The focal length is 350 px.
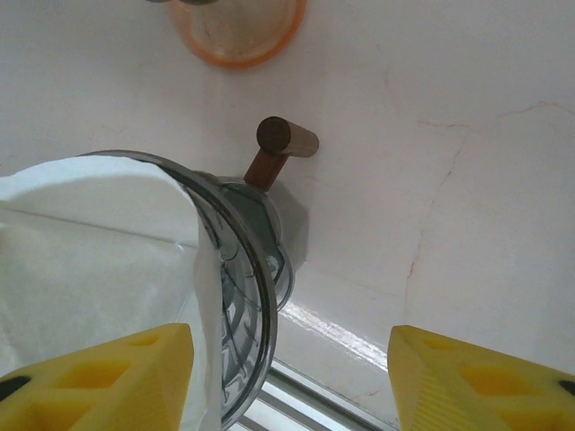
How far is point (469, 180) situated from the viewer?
256mm

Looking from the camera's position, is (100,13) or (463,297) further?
(100,13)

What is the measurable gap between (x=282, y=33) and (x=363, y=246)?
17.4 centimetres

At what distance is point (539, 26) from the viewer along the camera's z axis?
0.788 ft

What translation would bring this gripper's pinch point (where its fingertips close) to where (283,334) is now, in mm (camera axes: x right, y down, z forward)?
(-3, 64, 196)

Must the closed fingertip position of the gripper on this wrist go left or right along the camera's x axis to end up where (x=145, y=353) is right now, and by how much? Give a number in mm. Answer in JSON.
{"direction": "left", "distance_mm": 30}

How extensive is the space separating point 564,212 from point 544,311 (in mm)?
73

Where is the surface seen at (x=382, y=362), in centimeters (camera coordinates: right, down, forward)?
(7.6, 11.6, 27.8)

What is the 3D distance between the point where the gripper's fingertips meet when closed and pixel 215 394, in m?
0.034

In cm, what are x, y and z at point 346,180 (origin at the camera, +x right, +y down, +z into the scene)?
(4.6, -2.7, 27.0)

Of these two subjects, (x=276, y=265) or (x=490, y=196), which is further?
(x=490, y=196)

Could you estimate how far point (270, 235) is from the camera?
18.4cm

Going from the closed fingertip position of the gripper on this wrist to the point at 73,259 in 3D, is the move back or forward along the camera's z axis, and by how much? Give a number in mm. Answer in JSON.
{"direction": "forward", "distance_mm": 32}

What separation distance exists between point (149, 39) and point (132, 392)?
0.297 metres

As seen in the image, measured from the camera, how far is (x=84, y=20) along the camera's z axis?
0.294m

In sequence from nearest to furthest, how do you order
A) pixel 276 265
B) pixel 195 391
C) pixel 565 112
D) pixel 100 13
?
pixel 195 391 → pixel 276 265 → pixel 565 112 → pixel 100 13

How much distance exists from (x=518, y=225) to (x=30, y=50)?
42.3 centimetres

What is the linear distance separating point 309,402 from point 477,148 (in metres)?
0.239

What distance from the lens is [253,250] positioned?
0.110m

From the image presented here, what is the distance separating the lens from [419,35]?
0.829 feet

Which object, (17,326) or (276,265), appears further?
(276,265)

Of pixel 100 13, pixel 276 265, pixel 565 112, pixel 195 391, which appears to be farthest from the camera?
pixel 100 13

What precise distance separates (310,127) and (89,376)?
231 millimetres

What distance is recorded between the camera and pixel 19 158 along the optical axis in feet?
1.038

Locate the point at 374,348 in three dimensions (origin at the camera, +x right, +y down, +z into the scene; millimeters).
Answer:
(70, 105, 278)

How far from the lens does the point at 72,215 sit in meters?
0.118

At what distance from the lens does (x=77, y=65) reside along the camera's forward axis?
11.76 inches
